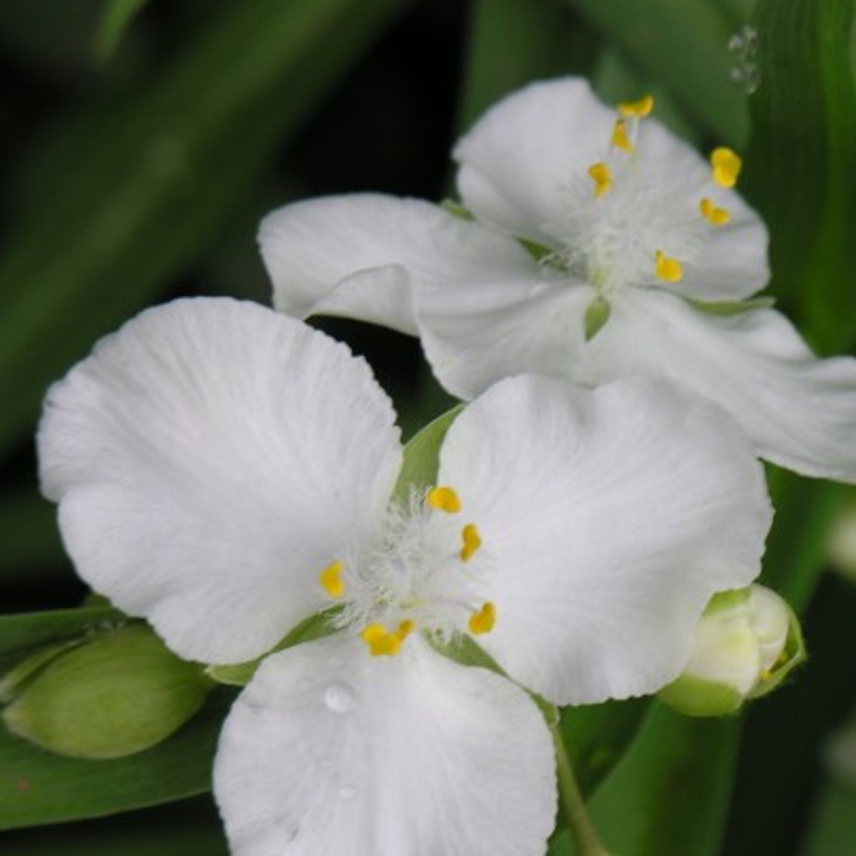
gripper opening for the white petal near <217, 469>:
20 mm
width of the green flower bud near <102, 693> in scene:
8 mm
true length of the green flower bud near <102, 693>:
13 mm
